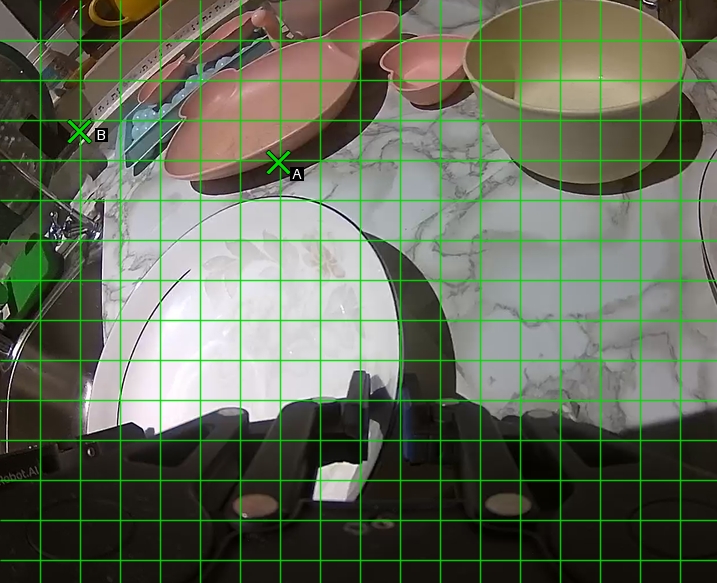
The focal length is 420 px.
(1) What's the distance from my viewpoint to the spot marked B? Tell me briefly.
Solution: It's 49.6 centimetres away.
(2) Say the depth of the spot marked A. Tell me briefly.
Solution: Roughly 31.5 centimetres.
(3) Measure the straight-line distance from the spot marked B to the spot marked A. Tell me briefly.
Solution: roughly 41.2 centimetres
